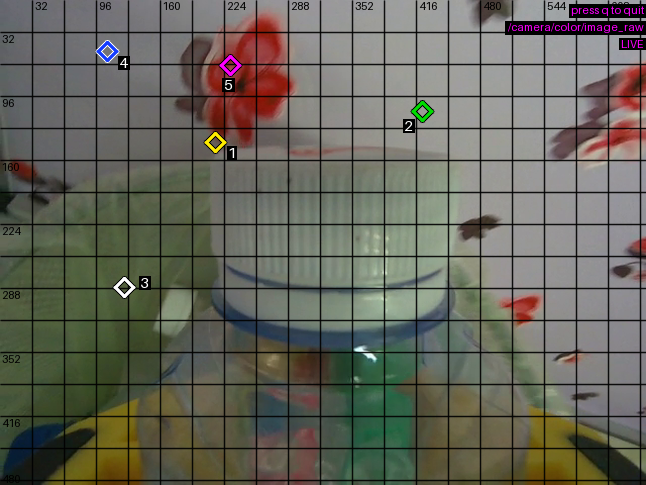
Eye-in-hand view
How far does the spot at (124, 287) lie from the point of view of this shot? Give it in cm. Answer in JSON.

{"answer_cm": 20.1}

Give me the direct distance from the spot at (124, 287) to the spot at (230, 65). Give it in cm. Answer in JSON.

{"answer_cm": 19.2}

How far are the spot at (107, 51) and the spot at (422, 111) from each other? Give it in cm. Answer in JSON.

{"answer_cm": 25.1}

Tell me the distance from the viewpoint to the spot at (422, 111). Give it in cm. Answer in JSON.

{"answer_cm": 31.5}

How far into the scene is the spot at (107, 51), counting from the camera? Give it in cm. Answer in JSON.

{"answer_cm": 30.5}

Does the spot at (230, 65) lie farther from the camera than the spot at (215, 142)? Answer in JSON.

{"answer": false}

